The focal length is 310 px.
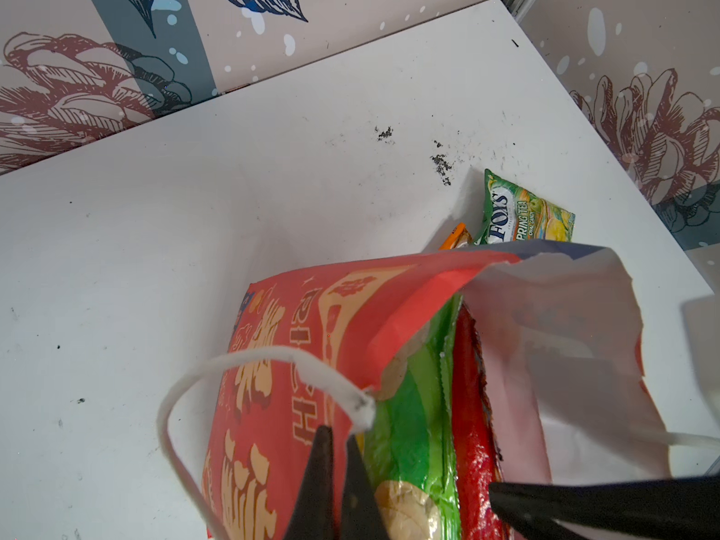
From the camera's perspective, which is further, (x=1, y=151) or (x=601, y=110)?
(x=601, y=110)

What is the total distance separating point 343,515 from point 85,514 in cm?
36.6

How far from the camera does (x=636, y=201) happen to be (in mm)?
521

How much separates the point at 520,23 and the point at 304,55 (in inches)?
17.87

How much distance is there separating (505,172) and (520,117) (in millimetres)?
102

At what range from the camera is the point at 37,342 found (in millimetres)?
288

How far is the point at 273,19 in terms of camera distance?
1.230ft

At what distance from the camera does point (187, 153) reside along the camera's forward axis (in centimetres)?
36.8

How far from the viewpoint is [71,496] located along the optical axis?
0.270m

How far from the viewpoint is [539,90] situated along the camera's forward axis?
531mm

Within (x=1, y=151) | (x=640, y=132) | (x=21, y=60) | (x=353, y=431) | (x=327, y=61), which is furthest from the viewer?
(x=640, y=132)

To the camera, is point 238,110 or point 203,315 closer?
point 203,315

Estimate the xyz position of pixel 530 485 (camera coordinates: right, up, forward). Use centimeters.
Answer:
(6.6, -7.9, 13.0)

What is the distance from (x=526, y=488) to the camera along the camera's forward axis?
0.430ft

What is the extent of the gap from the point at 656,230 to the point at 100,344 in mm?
764

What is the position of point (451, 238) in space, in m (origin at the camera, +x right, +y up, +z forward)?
(0.114, 0.038, 0.405)

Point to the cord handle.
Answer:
(265, 353)

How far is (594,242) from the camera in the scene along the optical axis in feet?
1.584
